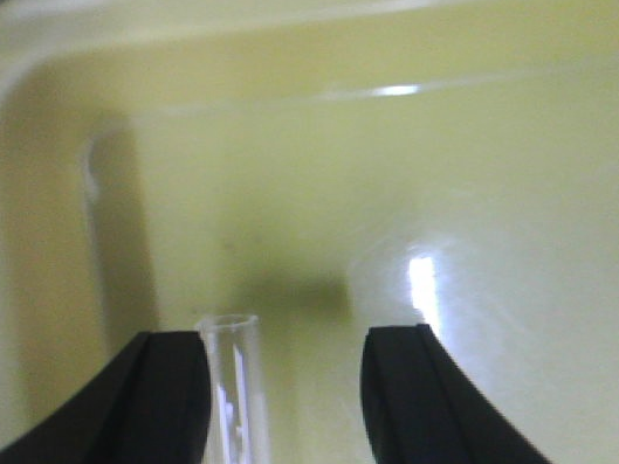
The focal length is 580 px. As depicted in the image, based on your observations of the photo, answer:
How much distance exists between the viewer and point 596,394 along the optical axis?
169 mm

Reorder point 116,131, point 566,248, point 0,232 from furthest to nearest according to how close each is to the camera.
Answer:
point 566,248
point 116,131
point 0,232

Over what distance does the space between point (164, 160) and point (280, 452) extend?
0.086m

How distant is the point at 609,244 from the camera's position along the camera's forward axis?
0.545 feet

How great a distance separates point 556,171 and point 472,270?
0.036 m

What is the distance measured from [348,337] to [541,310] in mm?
55

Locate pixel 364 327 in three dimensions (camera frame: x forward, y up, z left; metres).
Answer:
(0.161, -0.027, -0.015)

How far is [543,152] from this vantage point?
0.533 ft

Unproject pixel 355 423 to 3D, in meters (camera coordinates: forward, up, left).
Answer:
(0.162, -0.053, -0.013)

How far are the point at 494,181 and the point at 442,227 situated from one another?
0.019 meters

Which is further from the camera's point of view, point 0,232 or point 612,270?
point 612,270

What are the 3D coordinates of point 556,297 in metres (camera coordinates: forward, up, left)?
(0.166, -0.018, -0.069)

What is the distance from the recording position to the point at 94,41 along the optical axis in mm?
118

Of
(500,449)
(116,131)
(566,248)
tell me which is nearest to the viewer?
(500,449)

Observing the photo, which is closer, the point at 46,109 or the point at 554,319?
the point at 46,109

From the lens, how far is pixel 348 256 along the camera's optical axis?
15.9 centimetres

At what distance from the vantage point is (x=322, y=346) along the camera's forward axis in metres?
0.160

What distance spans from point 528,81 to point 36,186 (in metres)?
0.128

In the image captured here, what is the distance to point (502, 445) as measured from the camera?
7.6cm

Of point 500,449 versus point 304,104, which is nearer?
point 500,449

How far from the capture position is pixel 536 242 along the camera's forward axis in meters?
0.164

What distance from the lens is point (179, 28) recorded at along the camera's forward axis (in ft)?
0.392

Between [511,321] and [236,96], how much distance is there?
0.322 ft
